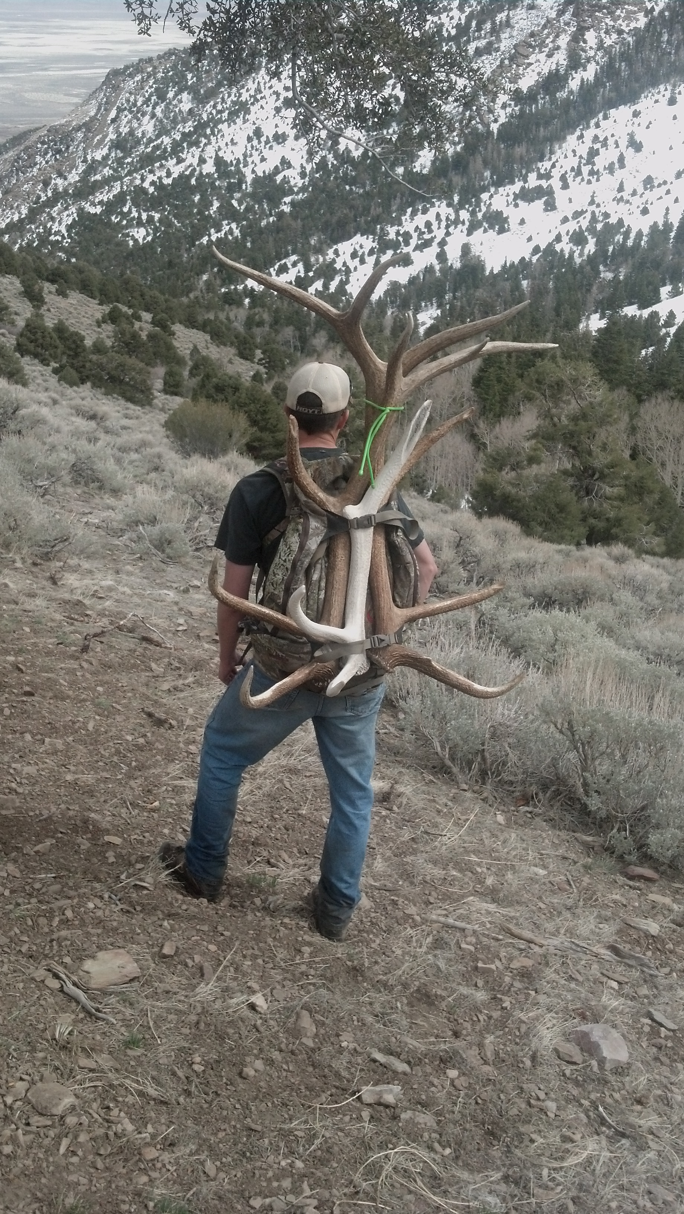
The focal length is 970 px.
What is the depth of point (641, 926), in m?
3.494
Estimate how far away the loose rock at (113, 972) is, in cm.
256.2
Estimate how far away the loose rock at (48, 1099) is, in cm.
207.6
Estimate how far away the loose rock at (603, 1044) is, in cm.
270.5
